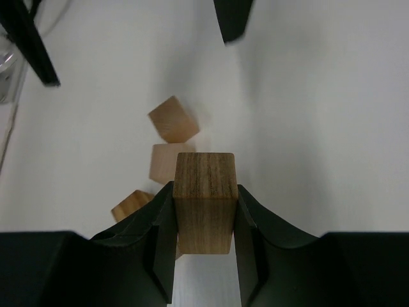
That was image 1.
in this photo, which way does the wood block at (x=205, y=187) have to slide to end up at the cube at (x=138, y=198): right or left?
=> Left
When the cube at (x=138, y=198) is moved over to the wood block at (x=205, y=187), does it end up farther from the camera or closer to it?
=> Closer
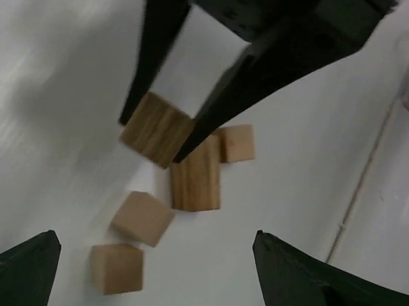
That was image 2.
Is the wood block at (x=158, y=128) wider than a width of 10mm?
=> Yep
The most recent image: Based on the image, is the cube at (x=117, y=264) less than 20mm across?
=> Nope
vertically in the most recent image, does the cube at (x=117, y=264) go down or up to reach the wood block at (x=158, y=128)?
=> Up
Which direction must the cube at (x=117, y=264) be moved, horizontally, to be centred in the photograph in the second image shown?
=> Right
